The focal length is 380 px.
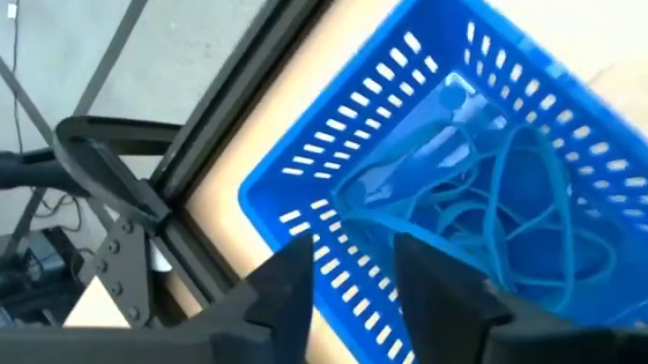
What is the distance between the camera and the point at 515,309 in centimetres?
6.2

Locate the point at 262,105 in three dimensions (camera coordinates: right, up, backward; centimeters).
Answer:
(-3.5, 4.3, -21.3)

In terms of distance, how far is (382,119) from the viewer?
0.566 feet

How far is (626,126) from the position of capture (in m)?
0.100

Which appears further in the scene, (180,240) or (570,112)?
(180,240)

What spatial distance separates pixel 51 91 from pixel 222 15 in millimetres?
1039

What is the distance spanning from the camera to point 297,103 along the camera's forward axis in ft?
0.672

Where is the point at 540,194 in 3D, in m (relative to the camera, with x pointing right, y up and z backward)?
(0.090, -0.005, -0.156)

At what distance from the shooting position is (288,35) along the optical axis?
0.189 metres

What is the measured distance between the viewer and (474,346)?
0.209 feet

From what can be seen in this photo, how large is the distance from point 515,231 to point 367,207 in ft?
0.221

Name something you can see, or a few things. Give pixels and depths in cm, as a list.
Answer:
- blue basket (332, 175): 18.7 cm

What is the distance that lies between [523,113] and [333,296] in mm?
104

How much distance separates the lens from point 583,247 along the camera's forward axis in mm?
151

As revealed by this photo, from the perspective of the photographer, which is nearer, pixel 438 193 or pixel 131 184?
pixel 438 193

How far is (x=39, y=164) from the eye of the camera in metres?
1.453

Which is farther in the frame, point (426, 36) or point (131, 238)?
point (131, 238)

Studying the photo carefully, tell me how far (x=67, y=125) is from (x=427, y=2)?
22.6 centimetres
